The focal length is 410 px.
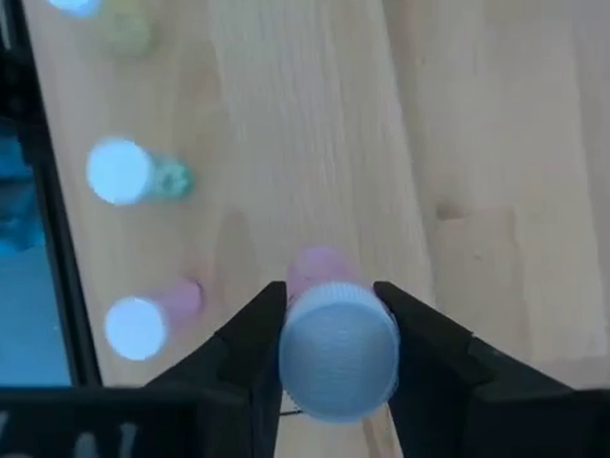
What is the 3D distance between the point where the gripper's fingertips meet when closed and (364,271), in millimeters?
117

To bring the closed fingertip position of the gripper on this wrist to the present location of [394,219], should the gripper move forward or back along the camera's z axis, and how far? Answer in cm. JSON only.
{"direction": "forward", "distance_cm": 11.2}

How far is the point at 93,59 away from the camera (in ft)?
0.747

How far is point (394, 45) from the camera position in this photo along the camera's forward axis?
25.8 cm

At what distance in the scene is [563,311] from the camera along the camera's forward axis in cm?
26.1

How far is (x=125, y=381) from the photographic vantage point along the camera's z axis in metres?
0.239

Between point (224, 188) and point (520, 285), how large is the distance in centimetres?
19.3

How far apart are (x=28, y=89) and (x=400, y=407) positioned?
282mm

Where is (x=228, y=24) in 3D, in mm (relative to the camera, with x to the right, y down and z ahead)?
(-42, -110, 222)

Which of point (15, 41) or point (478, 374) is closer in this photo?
point (478, 374)

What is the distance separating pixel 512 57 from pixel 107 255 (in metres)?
0.270

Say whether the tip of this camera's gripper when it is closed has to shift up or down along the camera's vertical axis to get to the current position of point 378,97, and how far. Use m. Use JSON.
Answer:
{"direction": "up", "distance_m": 0.088}

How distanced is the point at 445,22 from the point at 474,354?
0.247 metres

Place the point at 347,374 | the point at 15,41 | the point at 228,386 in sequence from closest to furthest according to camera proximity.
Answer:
the point at 228,386
the point at 347,374
the point at 15,41

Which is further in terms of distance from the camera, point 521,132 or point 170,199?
point 521,132

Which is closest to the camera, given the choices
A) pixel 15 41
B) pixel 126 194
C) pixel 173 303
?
pixel 126 194

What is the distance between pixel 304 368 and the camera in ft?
0.257

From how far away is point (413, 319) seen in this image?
82mm

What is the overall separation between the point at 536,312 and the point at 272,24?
234 millimetres

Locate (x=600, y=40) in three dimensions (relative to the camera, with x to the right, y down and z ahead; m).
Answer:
(0.177, -0.113, 0.249)

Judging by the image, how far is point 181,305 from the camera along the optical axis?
20.8 centimetres

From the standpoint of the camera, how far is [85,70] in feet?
0.749

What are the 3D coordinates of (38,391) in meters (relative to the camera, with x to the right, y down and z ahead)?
(-0.023, 0.014, 0.034)

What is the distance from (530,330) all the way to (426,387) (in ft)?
0.742

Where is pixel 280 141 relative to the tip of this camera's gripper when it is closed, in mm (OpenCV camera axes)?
(-22, -66, 114)

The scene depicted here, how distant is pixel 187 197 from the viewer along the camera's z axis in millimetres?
229

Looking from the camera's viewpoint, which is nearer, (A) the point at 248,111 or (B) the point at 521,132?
(A) the point at 248,111
